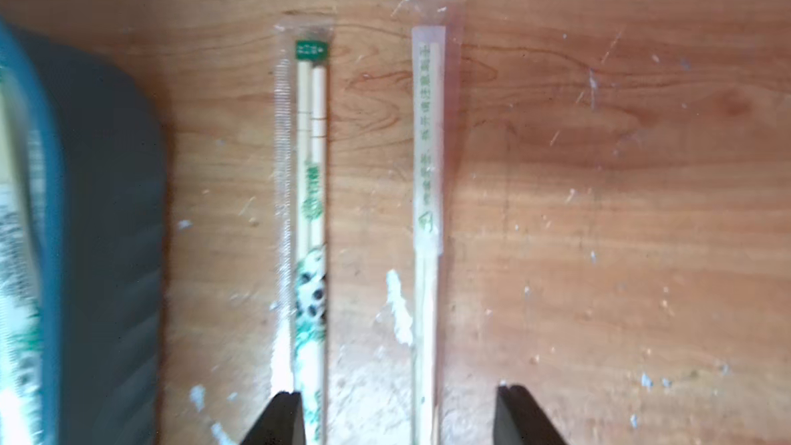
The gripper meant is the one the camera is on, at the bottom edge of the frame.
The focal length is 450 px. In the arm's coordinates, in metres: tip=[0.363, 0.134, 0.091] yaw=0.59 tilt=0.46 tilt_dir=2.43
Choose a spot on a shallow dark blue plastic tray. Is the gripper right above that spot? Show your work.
Shallow dark blue plastic tray: pixel (94, 121)
Where the gripper would land: (428, 298)
Offset right in the image ~ -0.095 m
Offset up in the image ~ 0.059 m
Image right, in the arm's axes = (cos(yaw), sin(yaw)) = (cos(0.59), sin(0.59)) = (0.831, 0.556)
Image up, in the arm's axes = (-sin(yaw), cos(yaw)) = (-0.556, 0.831)
Move = offset right * image right + offset up * image up = -0.095 * (0.831, 0.556) + 0.059 * (-0.556, 0.831) = (-0.112, -0.004) m
Goal = tip + move = (0.363, 0.134) + (-0.112, -0.004) = (0.251, 0.130) m
Length of the move = sqrt((-0.112)**2 + (-0.004)**2) = 0.112 m
Lined up (within 0.02 m)? 0.112 >= 0.02, so no
